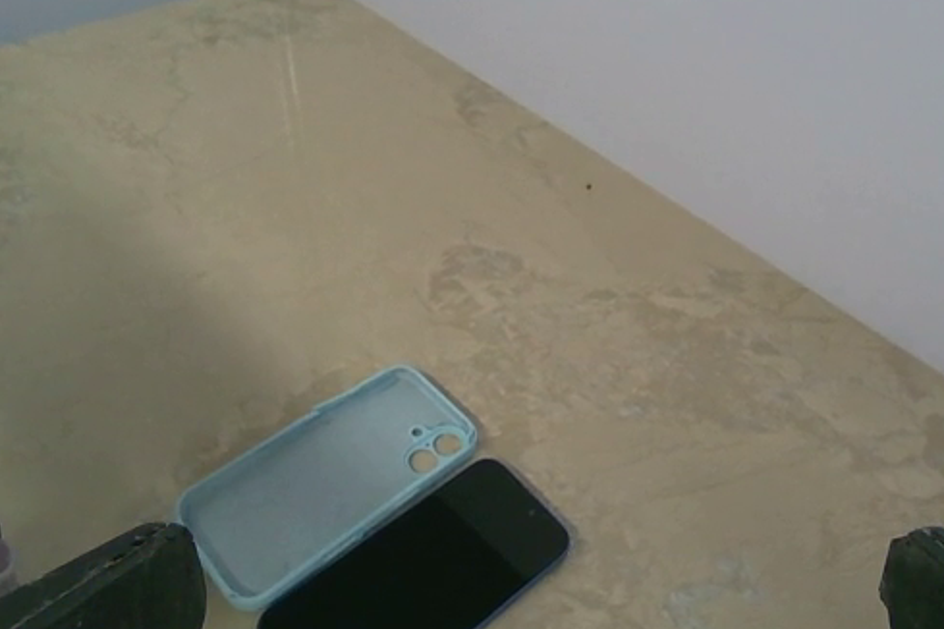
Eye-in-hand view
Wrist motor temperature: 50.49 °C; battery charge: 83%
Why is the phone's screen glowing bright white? It isn't glowing white; the screen is dark.
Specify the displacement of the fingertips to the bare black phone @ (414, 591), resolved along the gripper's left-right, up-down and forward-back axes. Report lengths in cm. left: 6.2 / down: 21.0 / forward: 19.4
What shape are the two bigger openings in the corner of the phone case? They are round.
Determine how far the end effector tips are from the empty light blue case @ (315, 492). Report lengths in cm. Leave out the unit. 33.1
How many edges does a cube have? Twelve edges
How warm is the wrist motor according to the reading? The wrist motor is at 50.49 °C.
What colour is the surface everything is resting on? Beige with greyish patches
